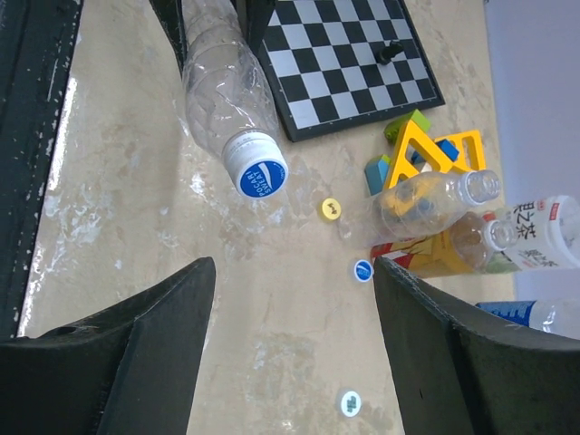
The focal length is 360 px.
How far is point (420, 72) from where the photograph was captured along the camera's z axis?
58.3 cm

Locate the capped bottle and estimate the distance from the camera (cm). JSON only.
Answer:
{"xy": [222, 82], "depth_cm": 20.7}

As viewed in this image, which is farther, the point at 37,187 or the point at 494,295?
the point at 494,295

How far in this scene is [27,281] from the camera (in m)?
0.314

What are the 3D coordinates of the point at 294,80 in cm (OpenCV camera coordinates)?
(-0.3, -18.6, 46.4)

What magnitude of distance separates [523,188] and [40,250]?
747 millimetres

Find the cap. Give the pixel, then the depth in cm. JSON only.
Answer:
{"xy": [256, 167], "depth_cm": 18.1}

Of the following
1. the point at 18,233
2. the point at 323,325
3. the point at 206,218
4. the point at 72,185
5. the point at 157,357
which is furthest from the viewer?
the point at 323,325

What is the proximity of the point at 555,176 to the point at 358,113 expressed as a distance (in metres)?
0.392

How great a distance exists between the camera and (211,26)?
9.09 inches

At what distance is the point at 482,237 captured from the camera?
0.363 metres

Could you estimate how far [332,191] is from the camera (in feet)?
1.586

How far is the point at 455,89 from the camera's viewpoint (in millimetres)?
654

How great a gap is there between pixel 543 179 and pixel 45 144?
0.746 metres

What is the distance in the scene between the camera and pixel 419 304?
9.5 centimetres

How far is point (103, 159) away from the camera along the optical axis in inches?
14.23

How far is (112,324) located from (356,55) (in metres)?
0.535

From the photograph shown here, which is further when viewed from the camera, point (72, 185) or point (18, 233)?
point (72, 185)

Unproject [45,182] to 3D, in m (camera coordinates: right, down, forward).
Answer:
(-0.238, -0.038, 0.334)
